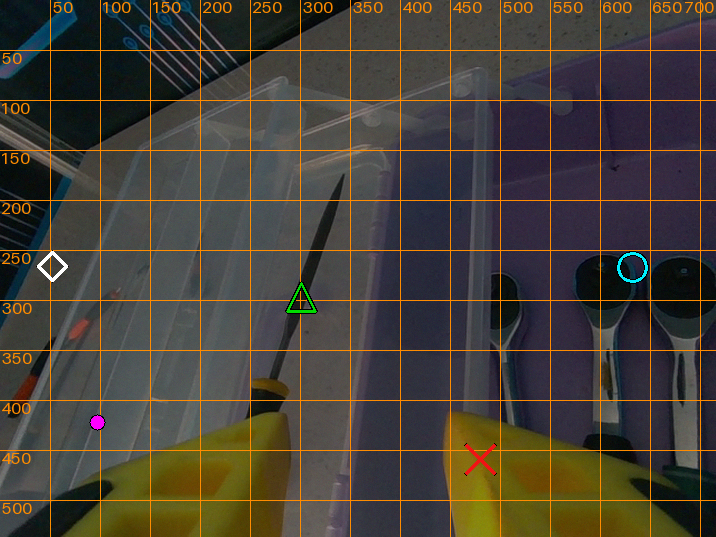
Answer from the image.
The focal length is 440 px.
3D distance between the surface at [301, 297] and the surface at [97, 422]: 0.101 meters
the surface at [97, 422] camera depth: 0.182 meters
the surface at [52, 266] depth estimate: 0.616 meters
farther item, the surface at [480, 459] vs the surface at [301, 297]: the surface at [301, 297]
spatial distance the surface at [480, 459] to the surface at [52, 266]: 0.713 meters
